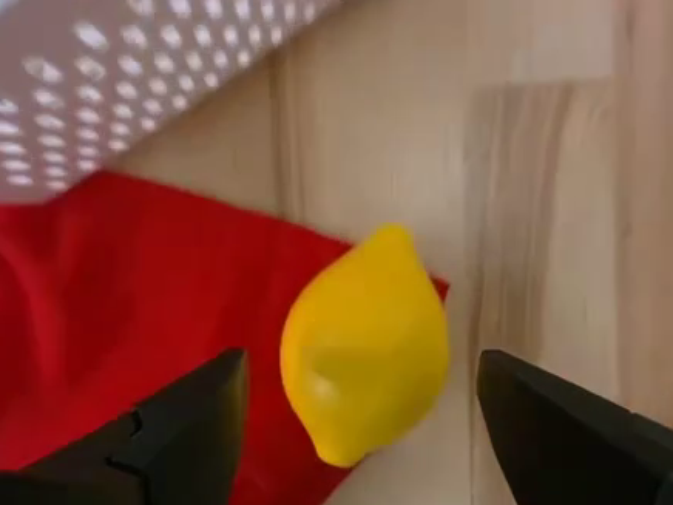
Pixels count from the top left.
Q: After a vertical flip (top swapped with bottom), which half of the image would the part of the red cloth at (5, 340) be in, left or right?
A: left
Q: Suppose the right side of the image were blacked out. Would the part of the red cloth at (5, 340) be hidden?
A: no
